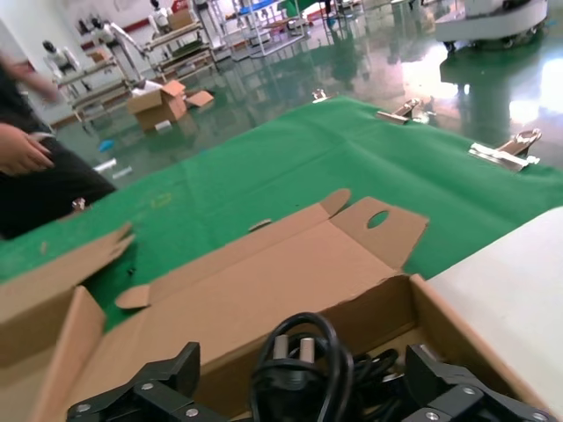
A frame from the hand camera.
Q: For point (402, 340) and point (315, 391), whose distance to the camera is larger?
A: point (402, 340)
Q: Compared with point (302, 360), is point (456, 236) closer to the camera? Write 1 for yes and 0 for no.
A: 0
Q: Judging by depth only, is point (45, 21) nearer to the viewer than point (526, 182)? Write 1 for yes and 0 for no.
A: 0
